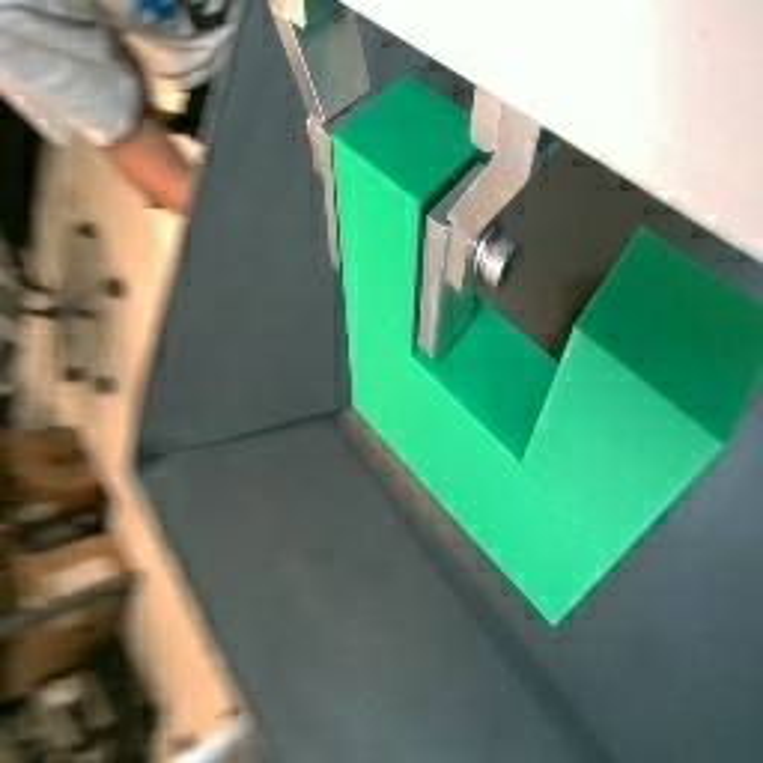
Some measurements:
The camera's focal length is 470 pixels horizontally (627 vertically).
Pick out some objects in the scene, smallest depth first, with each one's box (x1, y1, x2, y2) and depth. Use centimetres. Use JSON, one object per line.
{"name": "cardboard box", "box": [0, 534, 131, 700], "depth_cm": 183.2}
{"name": "cardboard box", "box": [0, 426, 104, 522], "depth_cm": 230.8}

